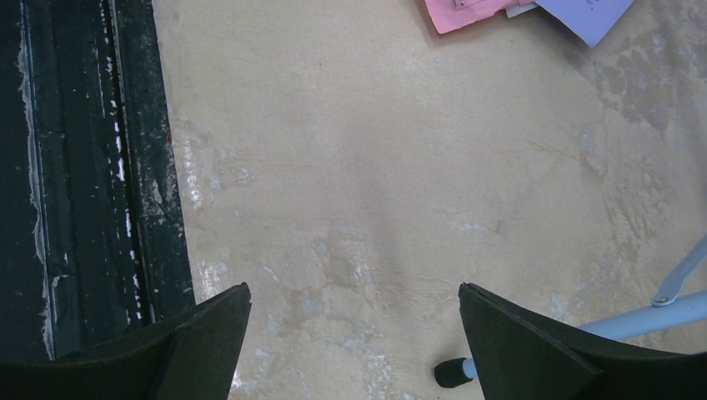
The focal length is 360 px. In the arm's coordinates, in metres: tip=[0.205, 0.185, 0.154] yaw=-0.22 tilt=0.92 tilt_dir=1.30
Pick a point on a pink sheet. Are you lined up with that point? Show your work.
Pink sheet: pixel (458, 18)
Where the gripper would land if lowered straight down: (341, 281)
Error right in the picture ≈ 0.100 m
Error up in the picture ≈ 0.226 m
Picture right, in the arm's axes = (cos(yaw), sin(yaw)) = (cos(-0.22), sin(-0.22)) = (0.976, -0.218)
Picture up, in the arm's axes = (-sin(yaw), cos(yaw)) = (0.218, 0.976)
Move = error right × picture right + error up × picture up = 0.100 × (0.976, -0.218) + 0.226 × (0.218, 0.976) = (0.147, 0.199) m
Target = tip + move = (0.205, 0.185) + (0.147, 0.199) = (0.352, 0.384) m
Length of the move = √(0.147² + 0.199²) = 0.247 m
Lined up (within 0.02 m)? 0.247 ≥ 0.02, so no
